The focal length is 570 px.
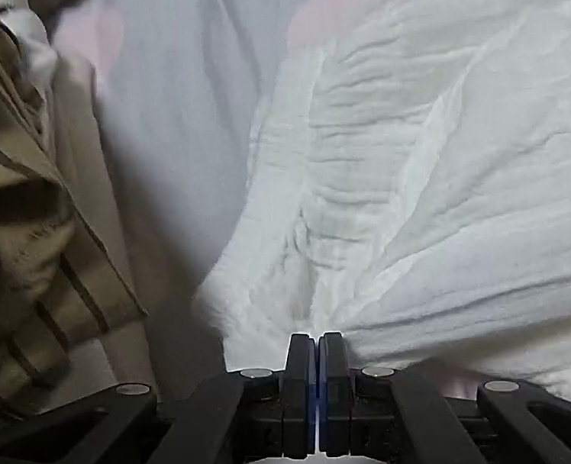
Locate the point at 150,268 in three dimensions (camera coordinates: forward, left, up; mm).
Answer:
(276, 67, -18)

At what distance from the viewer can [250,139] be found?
0.27 m

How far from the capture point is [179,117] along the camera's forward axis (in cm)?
29.3

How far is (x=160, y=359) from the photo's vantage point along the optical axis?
264 mm

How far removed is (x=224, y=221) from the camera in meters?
0.27

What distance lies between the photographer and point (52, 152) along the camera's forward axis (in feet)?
0.86

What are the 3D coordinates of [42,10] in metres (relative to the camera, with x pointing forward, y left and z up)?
(0.341, 0.166, 0.147)

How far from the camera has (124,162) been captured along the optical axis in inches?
11.67

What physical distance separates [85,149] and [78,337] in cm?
18.0

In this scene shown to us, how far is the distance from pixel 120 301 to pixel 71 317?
0.048 ft

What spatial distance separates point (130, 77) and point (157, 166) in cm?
6.4

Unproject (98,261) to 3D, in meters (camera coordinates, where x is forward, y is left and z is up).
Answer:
(0.136, 0.046, -0.007)

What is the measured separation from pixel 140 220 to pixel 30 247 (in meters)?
0.16

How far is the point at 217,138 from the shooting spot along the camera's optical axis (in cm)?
28.3

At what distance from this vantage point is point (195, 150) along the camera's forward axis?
11.20 inches

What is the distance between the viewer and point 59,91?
0.965 feet
